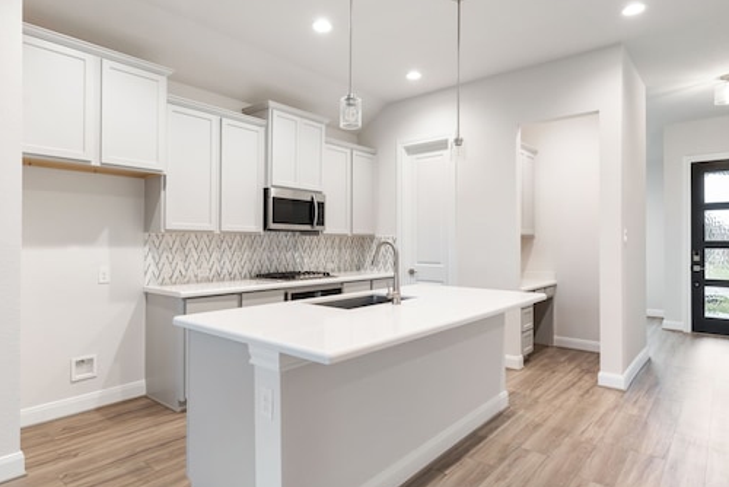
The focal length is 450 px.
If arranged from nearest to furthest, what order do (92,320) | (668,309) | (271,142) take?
(92,320) → (271,142) → (668,309)

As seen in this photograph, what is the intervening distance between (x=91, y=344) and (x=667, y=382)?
15.6 feet

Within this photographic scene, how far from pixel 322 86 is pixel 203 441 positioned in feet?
12.2

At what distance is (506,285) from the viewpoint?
4461 mm

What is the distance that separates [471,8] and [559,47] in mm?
1084

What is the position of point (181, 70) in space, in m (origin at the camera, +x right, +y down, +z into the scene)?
(-1.53, -1.44, 3.81)

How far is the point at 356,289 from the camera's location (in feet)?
15.5

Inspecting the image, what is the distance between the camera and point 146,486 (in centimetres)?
225

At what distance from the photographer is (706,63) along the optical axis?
4227 millimetres

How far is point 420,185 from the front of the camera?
523 centimetres

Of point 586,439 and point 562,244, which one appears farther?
point 562,244

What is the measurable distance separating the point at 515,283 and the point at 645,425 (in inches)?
64.9

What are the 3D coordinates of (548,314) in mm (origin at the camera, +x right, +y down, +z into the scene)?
(2236, 862, 5513)

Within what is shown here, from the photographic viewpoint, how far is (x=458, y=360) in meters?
2.77

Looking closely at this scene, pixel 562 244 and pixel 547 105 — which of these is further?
pixel 562 244

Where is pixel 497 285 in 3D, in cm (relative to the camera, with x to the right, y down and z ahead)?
(132, 42, 452)

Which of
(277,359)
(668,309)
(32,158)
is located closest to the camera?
(277,359)

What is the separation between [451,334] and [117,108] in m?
2.68

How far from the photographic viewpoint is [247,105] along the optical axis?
14.8ft

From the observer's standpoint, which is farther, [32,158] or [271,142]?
[271,142]

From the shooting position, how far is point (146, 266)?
11.9 feet

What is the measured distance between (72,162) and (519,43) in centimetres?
351

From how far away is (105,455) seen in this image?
2.57 metres
